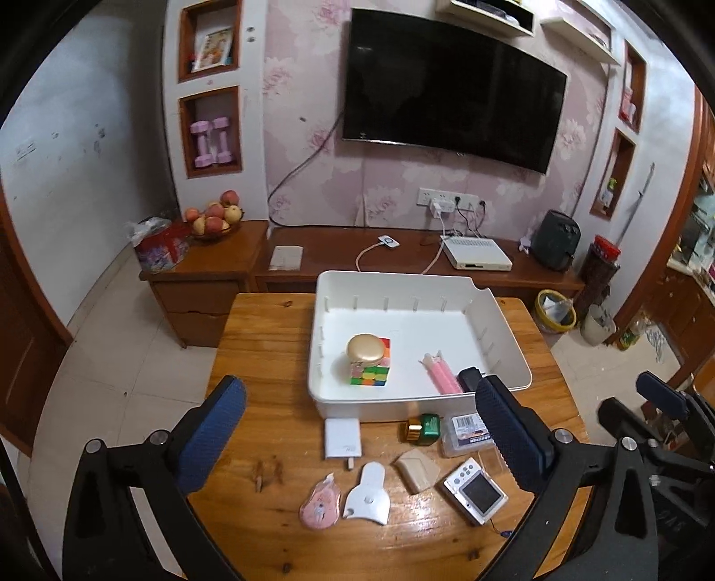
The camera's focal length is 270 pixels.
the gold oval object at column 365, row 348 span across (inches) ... 2.0
